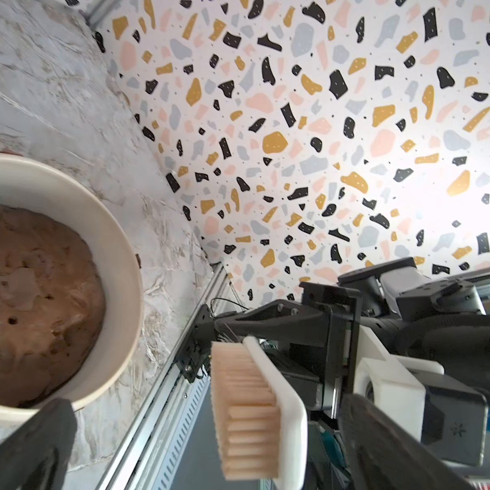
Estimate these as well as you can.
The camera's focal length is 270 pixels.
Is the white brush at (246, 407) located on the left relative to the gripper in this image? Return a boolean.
false
